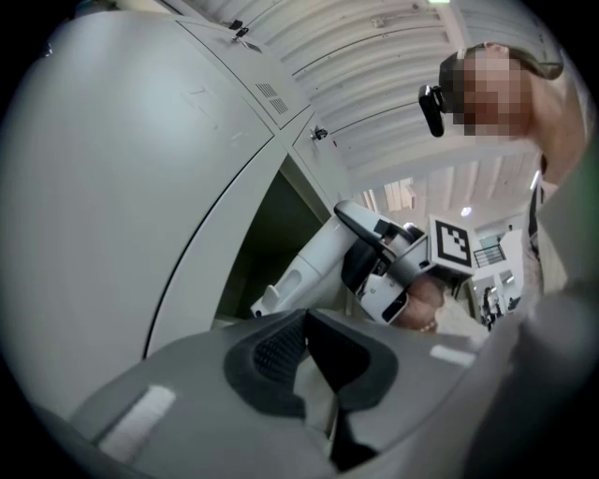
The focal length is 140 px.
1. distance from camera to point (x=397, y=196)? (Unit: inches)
Roughly 157.9in.
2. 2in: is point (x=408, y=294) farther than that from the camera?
Yes.
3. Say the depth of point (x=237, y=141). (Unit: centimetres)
About 10.5cm from the camera.
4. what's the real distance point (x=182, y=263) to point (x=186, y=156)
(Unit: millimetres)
Close to 67mm.
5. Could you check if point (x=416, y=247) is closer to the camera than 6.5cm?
No.
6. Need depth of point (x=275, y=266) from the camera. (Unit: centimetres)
Roughly 47.3cm from the viewpoint.
